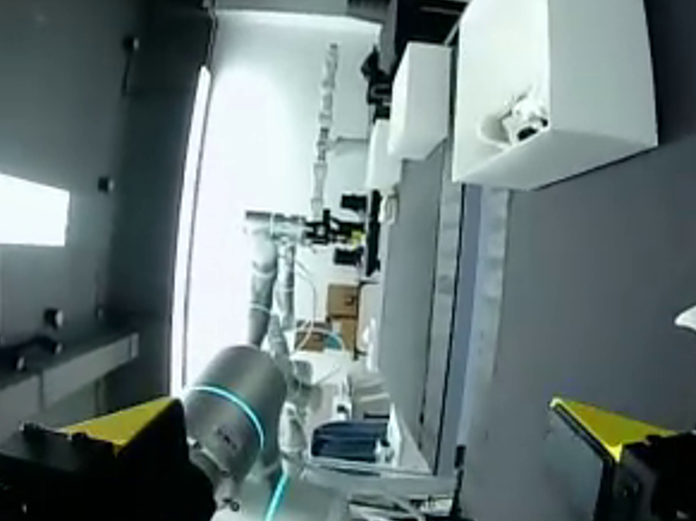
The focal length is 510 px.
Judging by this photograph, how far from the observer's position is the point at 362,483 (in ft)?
7.073

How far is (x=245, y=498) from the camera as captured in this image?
0.479 meters

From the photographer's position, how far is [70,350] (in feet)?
11.994

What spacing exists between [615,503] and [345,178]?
4462 mm

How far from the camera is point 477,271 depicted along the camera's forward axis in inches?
45.64

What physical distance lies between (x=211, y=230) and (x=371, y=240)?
1.792 m

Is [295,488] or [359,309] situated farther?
[359,309]

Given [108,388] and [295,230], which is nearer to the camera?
[295,230]

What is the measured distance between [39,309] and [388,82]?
136.29 inches

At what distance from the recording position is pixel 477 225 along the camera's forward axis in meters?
1.201

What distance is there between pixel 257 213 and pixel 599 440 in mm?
1740

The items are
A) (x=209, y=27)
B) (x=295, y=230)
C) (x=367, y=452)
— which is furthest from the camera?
(x=209, y=27)

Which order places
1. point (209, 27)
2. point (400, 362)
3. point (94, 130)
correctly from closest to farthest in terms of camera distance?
point (400, 362)
point (94, 130)
point (209, 27)

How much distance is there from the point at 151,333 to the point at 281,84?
9.265 ft

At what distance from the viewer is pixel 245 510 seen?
478 mm

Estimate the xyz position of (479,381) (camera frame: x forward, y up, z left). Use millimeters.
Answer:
(1031, -262, -279)

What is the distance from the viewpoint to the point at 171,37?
181.64 inches

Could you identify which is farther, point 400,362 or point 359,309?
point 359,309

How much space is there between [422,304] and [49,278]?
3374 mm

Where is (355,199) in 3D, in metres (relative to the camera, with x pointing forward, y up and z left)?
(4.133, 0.504, -0.059)

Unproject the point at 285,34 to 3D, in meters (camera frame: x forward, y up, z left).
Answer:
(4.764, 2.309, 0.657)

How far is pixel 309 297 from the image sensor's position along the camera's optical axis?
4.733 metres

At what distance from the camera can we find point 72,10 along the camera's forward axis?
127.15 inches
